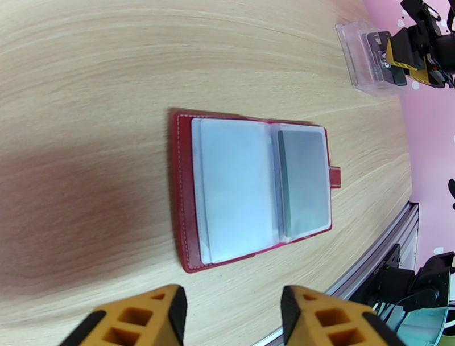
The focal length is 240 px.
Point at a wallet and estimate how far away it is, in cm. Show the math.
Position in the image: (255, 180)
Edge pixels: (254, 118), (259, 253)
Size in pixels = sqrt((259 - 254)^2 + (253 - 118)^2) = 135 px
Physical size ≈ 9.9 cm
Depth = focal length * physical size / size in pixels = 240 * 9.9 / 135 = 17.6 cm
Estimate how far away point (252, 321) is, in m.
0.179
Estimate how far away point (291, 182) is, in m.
0.186
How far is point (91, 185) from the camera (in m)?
0.122
